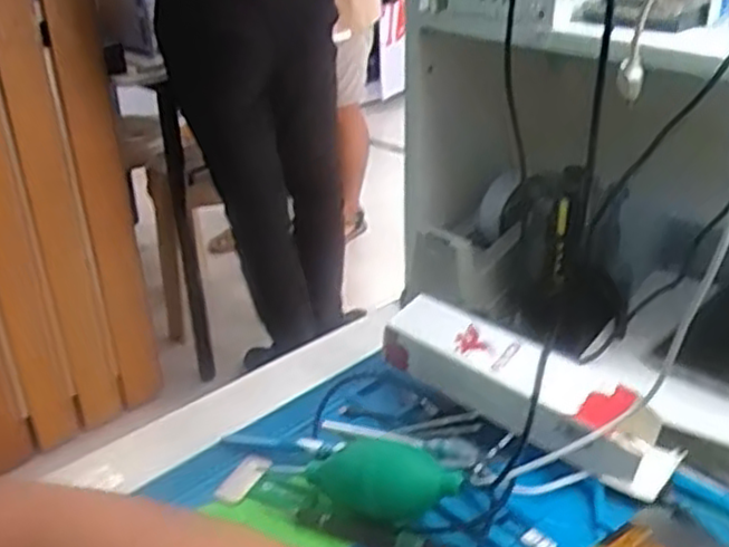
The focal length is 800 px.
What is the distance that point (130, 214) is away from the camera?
2.74 m

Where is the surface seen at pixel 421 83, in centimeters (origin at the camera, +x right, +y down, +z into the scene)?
(4.8, -16.1, 67.3)

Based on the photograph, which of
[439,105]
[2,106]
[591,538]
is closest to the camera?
[591,538]

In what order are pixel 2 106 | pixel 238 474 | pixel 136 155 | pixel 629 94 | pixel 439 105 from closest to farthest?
1. pixel 629 94
2. pixel 238 474
3. pixel 439 105
4. pixel 2 106
5. pixel 136 155

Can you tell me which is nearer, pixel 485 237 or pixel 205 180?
pixel 485 237

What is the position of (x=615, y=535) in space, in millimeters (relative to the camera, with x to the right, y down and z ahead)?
(152, 159, 483)

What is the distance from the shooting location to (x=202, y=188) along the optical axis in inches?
74.75

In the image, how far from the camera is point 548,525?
0.50 meters

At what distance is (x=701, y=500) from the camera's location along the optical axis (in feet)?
1.66

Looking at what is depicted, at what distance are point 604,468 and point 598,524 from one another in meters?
0.04

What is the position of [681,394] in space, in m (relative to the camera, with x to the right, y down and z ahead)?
(0.226, 0.086, 0.569)

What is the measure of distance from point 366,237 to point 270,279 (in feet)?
3.54

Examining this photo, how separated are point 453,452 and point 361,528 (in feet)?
0.27

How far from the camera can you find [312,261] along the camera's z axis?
176.2 cm

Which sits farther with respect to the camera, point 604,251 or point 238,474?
point 604,251

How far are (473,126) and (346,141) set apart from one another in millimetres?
1535

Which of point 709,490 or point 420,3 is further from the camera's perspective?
point 420,3

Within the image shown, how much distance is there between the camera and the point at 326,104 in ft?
4.80

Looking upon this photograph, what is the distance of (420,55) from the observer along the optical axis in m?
0.65

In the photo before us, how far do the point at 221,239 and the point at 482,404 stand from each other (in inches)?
82.81

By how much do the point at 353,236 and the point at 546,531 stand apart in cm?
218.4

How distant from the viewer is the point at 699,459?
53.3 centimetres

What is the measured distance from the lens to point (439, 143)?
2.365 feet
